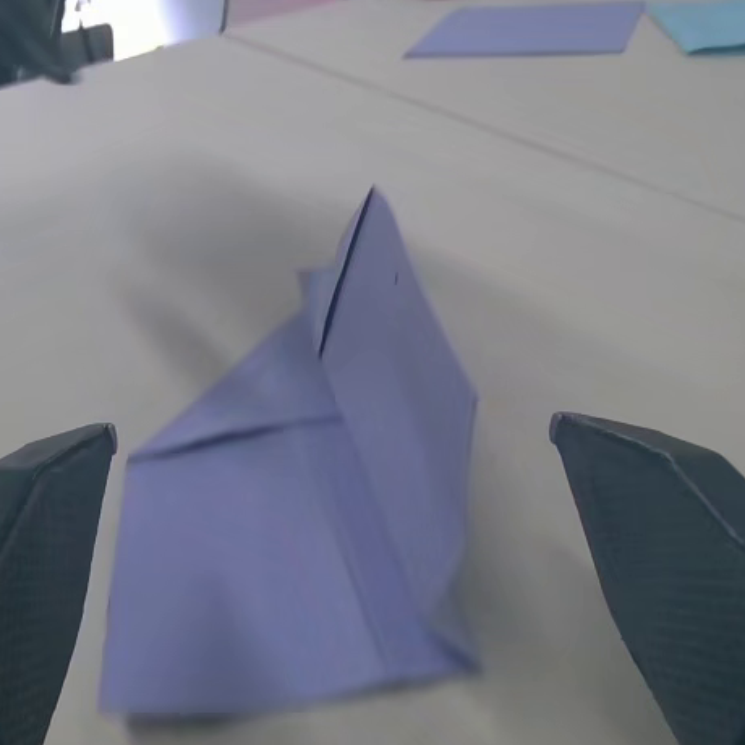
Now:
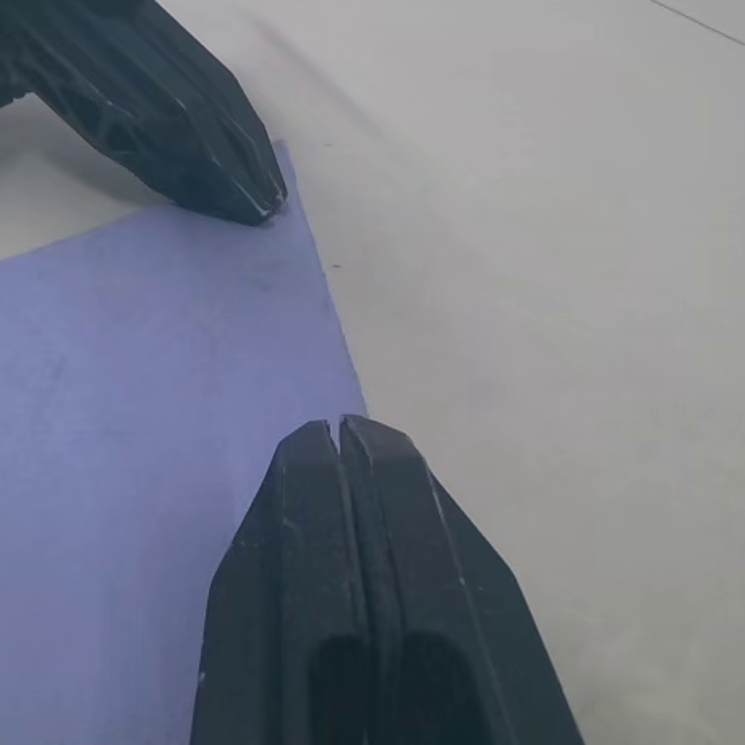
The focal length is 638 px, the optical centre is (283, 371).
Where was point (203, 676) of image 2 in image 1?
on the gripper
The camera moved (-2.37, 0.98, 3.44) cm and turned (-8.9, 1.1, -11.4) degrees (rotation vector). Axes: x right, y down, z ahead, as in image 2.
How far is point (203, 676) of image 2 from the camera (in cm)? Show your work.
Match in image 1: it moves with the camera, so can't triangulate
Depth by eye ~ 5.6 cm
